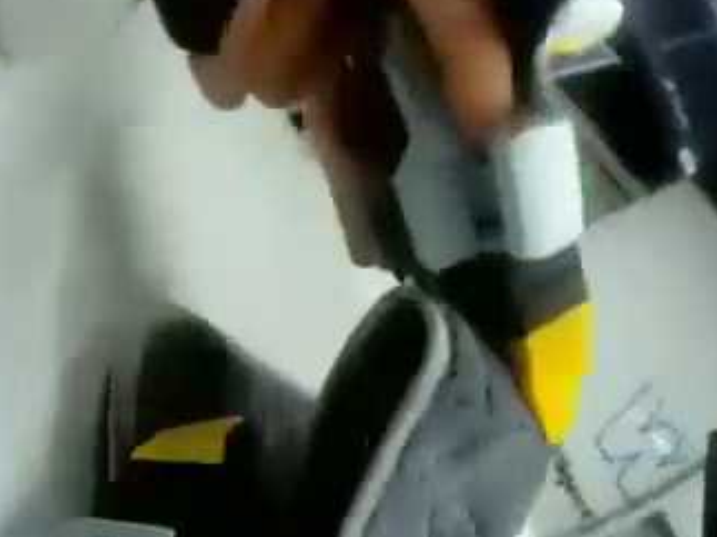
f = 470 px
Q1. How far away from the viewer does pixel x=278, y=331 sit?
(A) 0.46 meters
(B) 0.24 meters
(C) 0.12 meters
(D) 0.90 meters
A1. B

Q2. Quick one: how much further out is pixel x=189, y=194 than pixel x=200, y=41?
(A) 0.09 meters
(B) 0.04 meters
A2. A

Q3. Checking: how far is pixel x=649, y=43 from my camera right now?
(A) 0.72 meters
(B) 0.46 meters
A3. B

